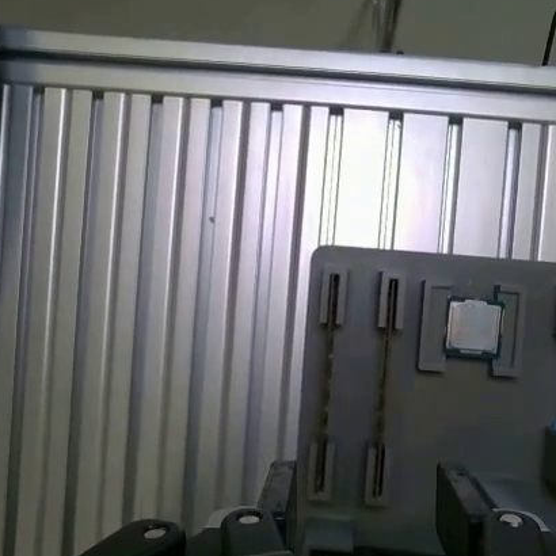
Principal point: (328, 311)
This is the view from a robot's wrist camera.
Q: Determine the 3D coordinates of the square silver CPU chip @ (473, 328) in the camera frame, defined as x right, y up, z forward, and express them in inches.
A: (3.6, -0.4, 13.2)
